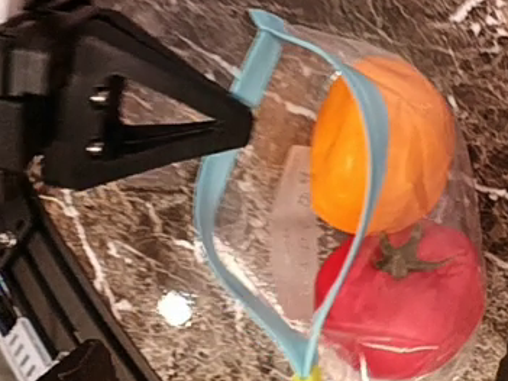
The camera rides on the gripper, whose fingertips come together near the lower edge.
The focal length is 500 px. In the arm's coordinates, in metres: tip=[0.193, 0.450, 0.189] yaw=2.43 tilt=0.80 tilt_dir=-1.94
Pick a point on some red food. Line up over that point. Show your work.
Red food: pixel (410, 306)
Where the gripper would land: (390, 322)
Gap right in the image ≈ 0.008 m
Gap up in the image ≈ 0.007 m
Image right, in the arm's axes = (cos(yaw), sin(yaw)) = (cos(2.43), sin(2.43)) = (-0.757, 0.653)
Image up, in the arm's axes = (-sin(yaw), cos(yaw)) = (-0.653, -0.757)
Move = gap right * image right + gap up * image up = 0.008 * (-0.757, 0.653) + 0.007 * (-0.653, -0.757) = (-0.011, 0.000) m
Goal = tip + move = (0.193, 0.450) + (-0.011, 0.000) = (0.182, 0.450) m
Distance to move = sqrt((-0.011)^2 + 0.000^2) = 0.011 m
Lined up to begin with (within 0.02 m)? 0.011 < 0.02, so yes
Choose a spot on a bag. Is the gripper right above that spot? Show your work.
Bag: pixel (339, 223)
Where the gripper would land: (390, 322)
Gap right in the image ≈ -0.021 m
Gap up in the image ≈ 0.041 m
Image right, in the arm's axes = (cos(yaw), sin(yaw)) = (cos(2.43), sin(2.43)) = (-0.757, 0.653)
Image up, in the arm's axes = (-sin(yaw), cos(yaw)) = (-0.653, -0.757)
Move = gap right * image right + gap up * image up = -0.021 * (-0.757, 0.653) + 0.041 * (-0.653, -0.757) = (-0.011, -0.045) m
Goal = tip + move = (0.193, 0.450) + (-0.011, -0.045) = (0.182, 0.405) m
Distance to move = sqrt((-0.011)^2 + (-0.045)^2) = 0.046 m
Lined up (within 0.02 m)? 0.046 >= 0.02, so no
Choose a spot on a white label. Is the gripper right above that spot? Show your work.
White label: pixel (294, 226)
Where the gripper would land: (390, 322)
Gap right in the image ≈ -0.069 m
Gap up in the image ≈ 0.048 m
Image right, in the arm's axes = (cos(yaw), sin(yaw)) = (cos(2.43), sin(2.43)) = (-0.757, 0.653)
Image up, in the arm's axes = (-sin(yaw), cos(yaw)) = (-0.653, -0.757)
Move = gap right * image right + gap up * image up = -0.069 * (-0.757, 0.653) + 0.048 * (-0.653, -0.757) = (0.021, -0.081) m
Goal = tip + move = (0.193, 0.450) + (0.021, -0.081) = (0.214, 0.369) m
Distance to move = sqrt(0.021^2 + (-0.081)^2) = 0.084 m
Lined up (within 0.02 m)? 0.084 >= 0.02, so no
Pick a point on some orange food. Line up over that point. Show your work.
Orange food: pixel (423, 132)
Where the gripper would land: (390, 322)
Gap right in the image ≈ 0.018 m
Gap up in the image ≈ 0.075 m
Image right, in the arm's axes = (cos(yaw), sin(yaw)) = (cos(2.43), sin(2.43)) = (-0.757, 0.653)
Image up, in the arm's axes = (-sin(yaw), cos(yaw)) = (-0.653, -0.757)
Move = gap right * image right + gap up * image up = 0.018 * (-0.757, 0.653) + 0.075 * (-0.653, -0.757) = (-0.063, -0.045) m
Goal = tip + move = (0.193, 0.450) + (-0.063, -0.045) = (0.130, 0.405) m
Distance to move = sqrt((-0.063)^2 + (-0.045)^2) = 0.077 m
Lined up to begin with (within 0.02 m)? 0.077 >= 0.02, so no
